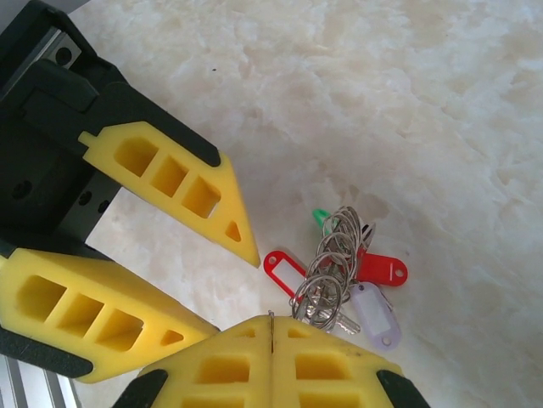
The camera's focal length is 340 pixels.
Estimate the camera's range to the purple tag located at (373, 311). [millimetres] Digits only. 242
How far off is the point at (201, 45) from whoever took this picture, in millimetres? Digits only. 403
Depth-wise, the point at (178, 365) or the point at (136, 349): which comes first? point at (178, 365)
